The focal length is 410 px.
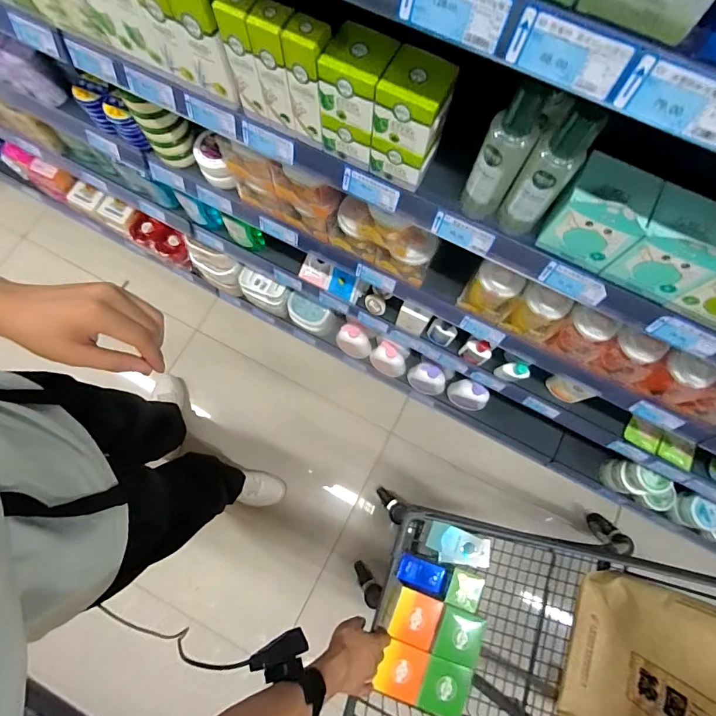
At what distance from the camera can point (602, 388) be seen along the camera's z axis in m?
0.77

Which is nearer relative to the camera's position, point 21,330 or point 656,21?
point 656,21

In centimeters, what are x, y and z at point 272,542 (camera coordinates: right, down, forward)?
(-29.1, 63.0, 139.7)

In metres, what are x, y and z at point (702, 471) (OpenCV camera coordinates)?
(0.810, 0.267, 0.962)

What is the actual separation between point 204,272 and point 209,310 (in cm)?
34.2

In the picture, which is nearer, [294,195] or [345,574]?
[294,195]

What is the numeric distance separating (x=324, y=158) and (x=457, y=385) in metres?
0.81

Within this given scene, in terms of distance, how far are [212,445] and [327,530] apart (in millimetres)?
496

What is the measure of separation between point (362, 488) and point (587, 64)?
4.393ft

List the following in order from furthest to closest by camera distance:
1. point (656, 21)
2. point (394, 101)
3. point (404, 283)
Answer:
point (404, 283) → point (394, 101) → point (656, 21)

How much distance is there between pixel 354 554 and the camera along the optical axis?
1349 millimetres

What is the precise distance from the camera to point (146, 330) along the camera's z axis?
1.269ft

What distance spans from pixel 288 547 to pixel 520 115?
4.539ft

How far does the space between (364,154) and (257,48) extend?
0.16 m

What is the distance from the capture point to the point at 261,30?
42.7cm

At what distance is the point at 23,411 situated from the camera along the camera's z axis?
515 millimetres

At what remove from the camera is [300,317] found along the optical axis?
128.2 centimetres

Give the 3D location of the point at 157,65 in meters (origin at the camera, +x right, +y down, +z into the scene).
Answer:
(-0.278, -0.405, 0.567)

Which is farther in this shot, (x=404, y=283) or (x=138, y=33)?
(x=404, y=283)

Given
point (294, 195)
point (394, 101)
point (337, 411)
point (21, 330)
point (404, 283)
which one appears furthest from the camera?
point (337, 411)

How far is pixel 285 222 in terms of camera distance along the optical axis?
79.7 centimetres

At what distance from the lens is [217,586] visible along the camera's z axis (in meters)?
1.32

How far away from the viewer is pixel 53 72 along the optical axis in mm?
811
